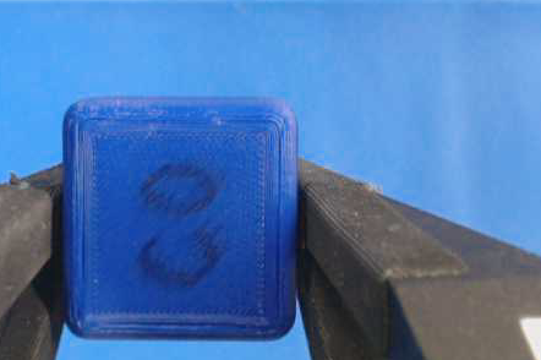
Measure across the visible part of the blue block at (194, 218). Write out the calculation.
Actual span ≈ 3.8 cm
Edge pixels: (62, 217), (296, 219)
Span in pixels = sqrt((296 - 62)^2 + (219 - 217)^2) = 234 px
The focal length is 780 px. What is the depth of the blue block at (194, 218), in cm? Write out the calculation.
Distance = focal length * actual span / span in pixels = 780 * 3.8 / 234 = 12.7 cm
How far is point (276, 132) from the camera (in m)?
0.125
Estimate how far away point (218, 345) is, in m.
0.307
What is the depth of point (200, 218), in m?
0.126
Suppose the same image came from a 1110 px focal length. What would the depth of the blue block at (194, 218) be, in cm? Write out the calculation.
Distance = focal length * actual span / span in pixels = 1110 * 3.8 / 234 = 18.0 cm
